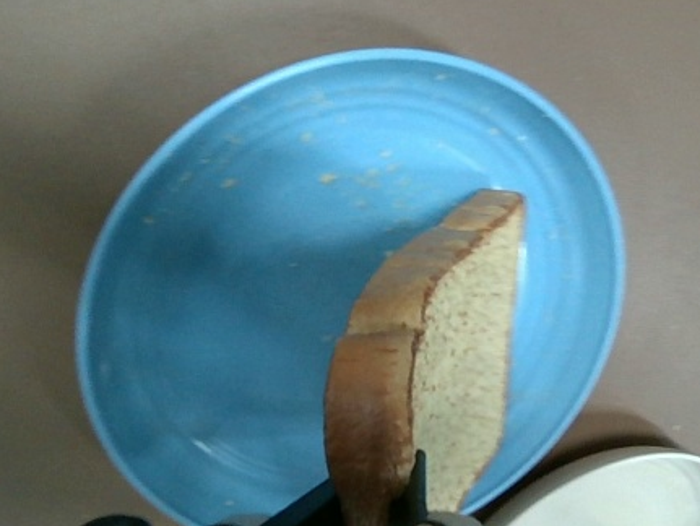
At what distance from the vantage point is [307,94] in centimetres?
19.8

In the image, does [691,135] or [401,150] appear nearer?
[401,150]

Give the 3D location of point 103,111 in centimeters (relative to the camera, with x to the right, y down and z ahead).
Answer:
(-7.6, -4.7, 20.2)

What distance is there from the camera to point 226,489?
243mm

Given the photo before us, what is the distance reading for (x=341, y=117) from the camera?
0.677 feet

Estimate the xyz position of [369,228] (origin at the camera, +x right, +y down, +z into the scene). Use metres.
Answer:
(0.008, -0.013, 0.231)

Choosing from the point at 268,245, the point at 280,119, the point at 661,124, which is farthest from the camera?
the point at 661,124

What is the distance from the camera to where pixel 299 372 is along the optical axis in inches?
9.66

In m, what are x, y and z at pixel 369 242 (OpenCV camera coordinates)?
(0.008, -0.008, 0.233)

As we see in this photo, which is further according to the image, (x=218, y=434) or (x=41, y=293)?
(x=218, y=434)

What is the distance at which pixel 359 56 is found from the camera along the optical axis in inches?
7.46

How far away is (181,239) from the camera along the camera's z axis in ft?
0.69

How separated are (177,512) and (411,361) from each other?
13.6 centimetres

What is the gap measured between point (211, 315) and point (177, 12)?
10.0 cm

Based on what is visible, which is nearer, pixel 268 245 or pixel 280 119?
pixel 280 119

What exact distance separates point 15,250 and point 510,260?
0.16m

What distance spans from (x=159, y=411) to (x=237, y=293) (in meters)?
0.05

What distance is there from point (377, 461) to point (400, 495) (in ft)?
0.04

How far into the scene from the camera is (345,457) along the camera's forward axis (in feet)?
0.44

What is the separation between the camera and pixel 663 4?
0.770 feet

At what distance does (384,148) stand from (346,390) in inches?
4.14

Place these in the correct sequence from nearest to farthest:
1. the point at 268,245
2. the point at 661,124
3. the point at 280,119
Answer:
the point at 280,119 < the point at 268,245 < the point at 661,124

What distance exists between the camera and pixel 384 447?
0.431 ft
